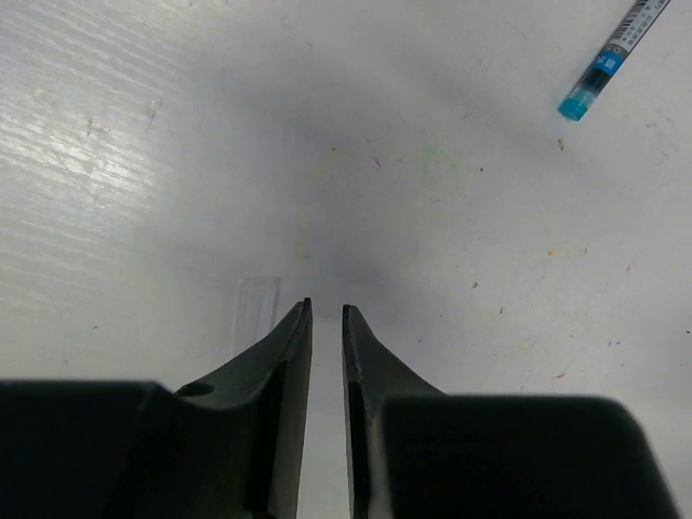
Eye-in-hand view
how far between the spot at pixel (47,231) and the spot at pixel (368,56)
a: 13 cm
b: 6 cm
a
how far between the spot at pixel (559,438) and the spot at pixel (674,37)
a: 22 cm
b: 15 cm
a
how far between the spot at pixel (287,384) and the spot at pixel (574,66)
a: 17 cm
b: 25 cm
a
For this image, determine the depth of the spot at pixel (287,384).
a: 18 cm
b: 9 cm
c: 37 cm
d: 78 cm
b
